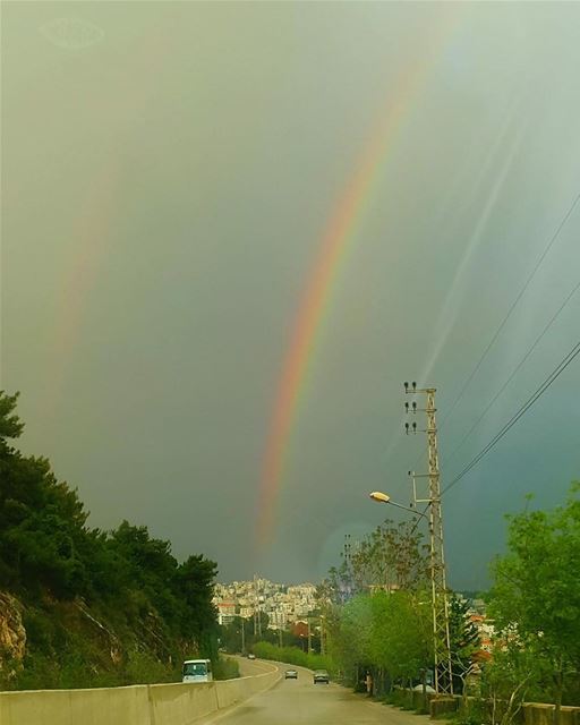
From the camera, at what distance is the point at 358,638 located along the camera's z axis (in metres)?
73.1

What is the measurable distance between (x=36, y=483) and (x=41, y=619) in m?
11.1

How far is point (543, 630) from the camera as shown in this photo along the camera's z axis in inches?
806

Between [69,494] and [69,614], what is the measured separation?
1637 centimetres

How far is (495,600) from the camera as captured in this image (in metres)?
21.8

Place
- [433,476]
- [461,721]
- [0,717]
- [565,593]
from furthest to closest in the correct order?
[433,476] > [461,721] > [565,593] > [0,717]

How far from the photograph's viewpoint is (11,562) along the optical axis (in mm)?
50000

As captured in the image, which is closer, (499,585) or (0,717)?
(0,717)

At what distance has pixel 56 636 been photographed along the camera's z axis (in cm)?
4853

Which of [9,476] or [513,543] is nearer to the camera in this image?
[513,543]

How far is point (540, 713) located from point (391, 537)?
151ft

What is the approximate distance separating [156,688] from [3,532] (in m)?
27.0

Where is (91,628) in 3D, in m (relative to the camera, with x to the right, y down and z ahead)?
(-11.83, 15.80, 57.06)

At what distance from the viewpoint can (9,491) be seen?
5312 centimetres

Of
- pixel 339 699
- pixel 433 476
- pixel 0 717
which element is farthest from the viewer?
pixel 339 699

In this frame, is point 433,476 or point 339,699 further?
point 339,699

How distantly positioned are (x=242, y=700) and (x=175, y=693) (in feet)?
90.6

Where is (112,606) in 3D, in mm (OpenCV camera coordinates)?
(-12812, 17642, 69312)

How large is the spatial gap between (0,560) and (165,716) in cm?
2466

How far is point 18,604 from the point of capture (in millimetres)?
45094

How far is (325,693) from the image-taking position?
69625 mm

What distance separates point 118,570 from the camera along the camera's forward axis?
72.2m

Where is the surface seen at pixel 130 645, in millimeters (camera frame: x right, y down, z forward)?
(-10543, 18722, 63531)
